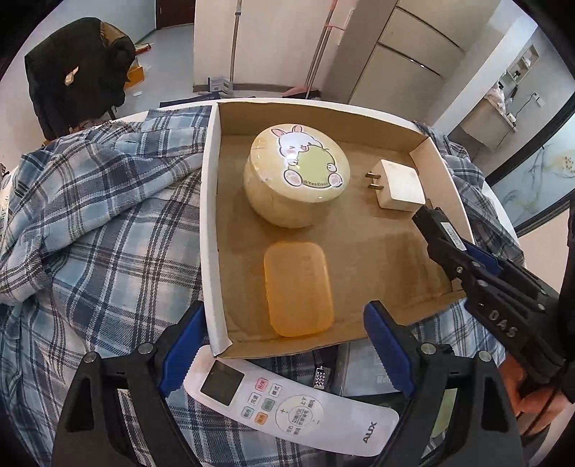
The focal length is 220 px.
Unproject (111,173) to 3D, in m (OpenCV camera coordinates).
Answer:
(-0.153, -0.060, 0.140)

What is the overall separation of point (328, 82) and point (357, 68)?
400 millimetres

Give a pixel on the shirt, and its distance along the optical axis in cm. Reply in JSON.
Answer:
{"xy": [108, 222], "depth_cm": 14.0}

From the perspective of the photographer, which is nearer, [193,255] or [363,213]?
[193,255]

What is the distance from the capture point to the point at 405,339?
0.240 ft

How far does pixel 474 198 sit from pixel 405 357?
284 millimetres

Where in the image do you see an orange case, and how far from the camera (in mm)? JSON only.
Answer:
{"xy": [297, 287], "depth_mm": 135}

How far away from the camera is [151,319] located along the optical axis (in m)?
0.126

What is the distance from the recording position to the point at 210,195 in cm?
13.1

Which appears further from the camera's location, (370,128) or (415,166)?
(415,166)

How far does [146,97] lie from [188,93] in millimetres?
356

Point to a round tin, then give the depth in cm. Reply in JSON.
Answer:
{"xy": [297, 175], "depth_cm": 13.0}

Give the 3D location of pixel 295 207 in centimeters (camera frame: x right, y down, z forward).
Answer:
(0.5, -2.2, 13.3)

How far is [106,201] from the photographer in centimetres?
13.7

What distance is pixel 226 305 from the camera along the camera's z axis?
5.49 inches

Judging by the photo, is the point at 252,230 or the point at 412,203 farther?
the point at 412,203

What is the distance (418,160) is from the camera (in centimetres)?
22.3

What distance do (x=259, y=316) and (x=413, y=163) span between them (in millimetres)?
249

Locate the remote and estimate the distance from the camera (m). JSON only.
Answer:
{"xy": [291, 402], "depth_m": 0.105}

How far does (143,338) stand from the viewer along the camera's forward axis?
12.0cm

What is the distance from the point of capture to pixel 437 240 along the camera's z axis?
14.5cm
